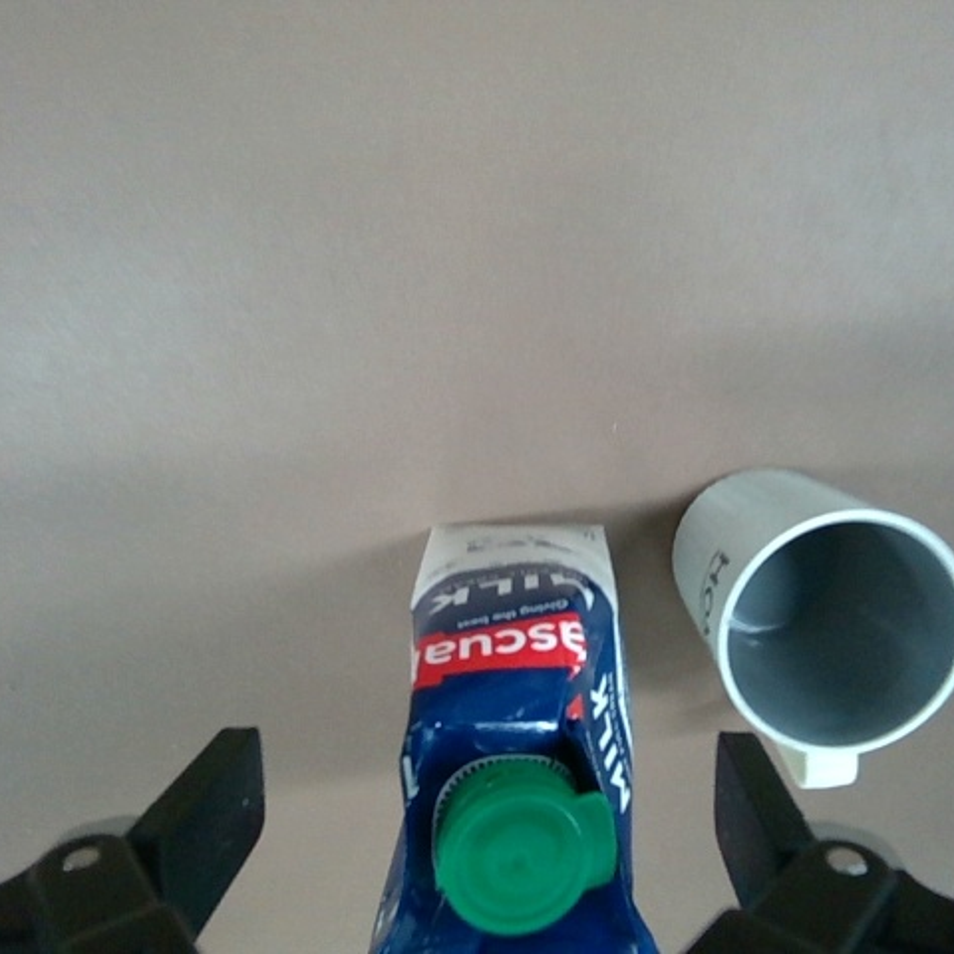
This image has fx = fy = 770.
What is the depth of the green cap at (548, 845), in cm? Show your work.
Actual span ≈ 3.6 cm
Endpoints: (432, 845), (617, 845)
Span in pixels = 617 − 432 = 185 px
Depth = focal length × actual span ÷ span in pixels = 770 × 3.6 ÷ 185 = 15.0 cm
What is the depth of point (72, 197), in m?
0.308
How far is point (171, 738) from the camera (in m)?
0.353
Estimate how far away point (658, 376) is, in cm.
32.4
